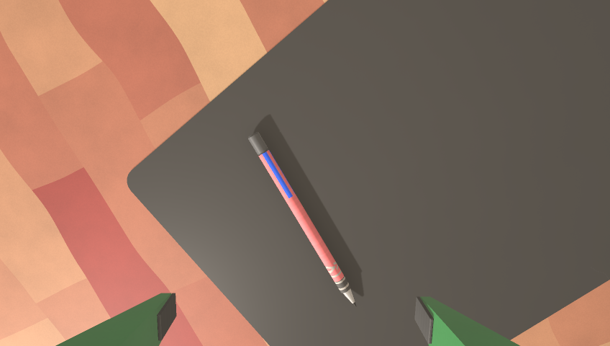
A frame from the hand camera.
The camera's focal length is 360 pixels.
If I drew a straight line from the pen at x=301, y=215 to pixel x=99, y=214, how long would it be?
13.9 cm

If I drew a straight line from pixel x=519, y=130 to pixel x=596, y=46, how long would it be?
6.2 cm

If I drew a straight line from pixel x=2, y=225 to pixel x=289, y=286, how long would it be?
20.5 cm

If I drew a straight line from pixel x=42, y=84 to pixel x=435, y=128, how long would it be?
25.1 cm

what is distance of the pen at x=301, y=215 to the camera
23.1 cm

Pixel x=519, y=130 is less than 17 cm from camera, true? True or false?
false

